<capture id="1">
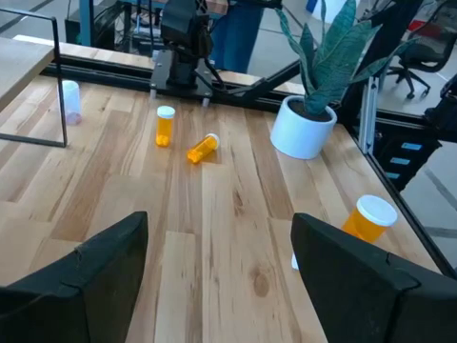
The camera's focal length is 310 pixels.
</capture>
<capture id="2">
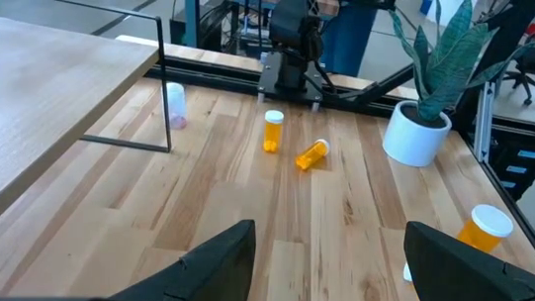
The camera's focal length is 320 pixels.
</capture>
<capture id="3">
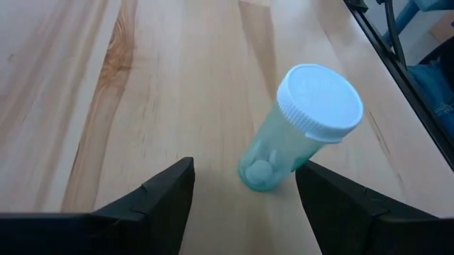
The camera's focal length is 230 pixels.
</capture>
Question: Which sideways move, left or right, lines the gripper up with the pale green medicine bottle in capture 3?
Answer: right

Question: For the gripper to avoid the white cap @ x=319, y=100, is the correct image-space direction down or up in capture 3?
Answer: down

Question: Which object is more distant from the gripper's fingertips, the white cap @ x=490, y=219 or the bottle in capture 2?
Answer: the bottle

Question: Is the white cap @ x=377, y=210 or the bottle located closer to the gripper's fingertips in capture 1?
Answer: the white cap

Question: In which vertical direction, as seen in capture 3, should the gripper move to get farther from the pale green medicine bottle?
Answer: down

